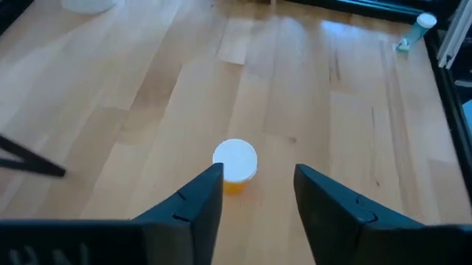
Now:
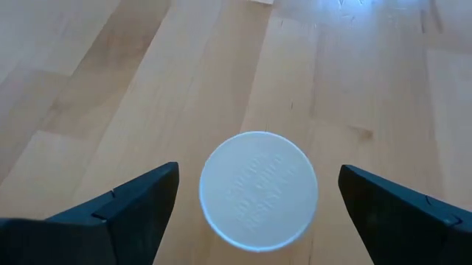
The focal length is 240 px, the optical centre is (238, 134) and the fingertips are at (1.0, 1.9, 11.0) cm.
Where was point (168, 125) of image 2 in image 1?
[187, 139]
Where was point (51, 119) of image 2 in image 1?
[121, 136]
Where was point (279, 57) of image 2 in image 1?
[247, 97]
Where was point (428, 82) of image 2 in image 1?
[329, 110]
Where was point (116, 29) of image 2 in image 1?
[151, 81]
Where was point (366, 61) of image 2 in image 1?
[295, 98]
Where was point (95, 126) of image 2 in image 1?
[147, 140]
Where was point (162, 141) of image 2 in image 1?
[184, 148]
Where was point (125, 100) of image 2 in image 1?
[162, 124]
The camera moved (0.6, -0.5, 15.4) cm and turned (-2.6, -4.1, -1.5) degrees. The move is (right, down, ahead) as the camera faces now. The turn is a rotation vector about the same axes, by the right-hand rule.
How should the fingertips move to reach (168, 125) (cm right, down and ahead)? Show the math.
Same point in image 1: (187, 139)
Lens distortion: small
With the camera's turn undone = (187, 139) rotated by (2.6, 4.1, 1.5) degrees = (205, 127)
Shift in x = 205 - 168 = 37 px
Pixels from centre = 205 - 238 = -33 px
Depth = (focal length × move right - pixels from centre × move ahead) / shift = (240 × 0.6 - (-33) × 15.4) / 37 = (144 - (-508.2)) / 37 = 652.2 / 37 = 17.6 cm
Right of the camera = (x - centre x) × depth / focal length = (168 - 238) × 17.6 / 240 = -5.1 cm
Down from the camera = (y - centre y) × depth / focal length = (125 - 134) × 17.6 / 240 = -0.7 cm
From the fingertips = (right, down, depth) - fingertips = (-5.1, -0.7, 17.6) - (1.0, 1.9, 11.0) = (-6.1, -2.6, 6.6) cm
Between the fingers? no
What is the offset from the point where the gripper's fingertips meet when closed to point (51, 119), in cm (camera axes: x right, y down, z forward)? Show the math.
Same point in image 1: (121, 136)
Lens distortion: small
With the camera's turn undone = (121, 136) rotated by (2.6, 4.1, 1.5) degrees = (142, 122)
Shift in x = 142 - 51 = 91 px
Pixels from centre = 142 - 238 = -96 px
Depth = (focal length × move right - pixels from centre × move ahead) / shift = (240 × 0.6 - (-96) × 15.4) / 91 = (144 - (-1478.4)) / 91 = 1622.4 / 91 = 17.8 cm
Right of the camera ≈ -14.1 cm
Down from the camera ≈ -1.2 cm
From the fingertips = (right, down, depth) - fingertips = (-14.1, -1.2, 17.8) - (1.0, 1.9, 11.0) = (-15.1, -3.1, 6.8) cm
Between the fingers? no
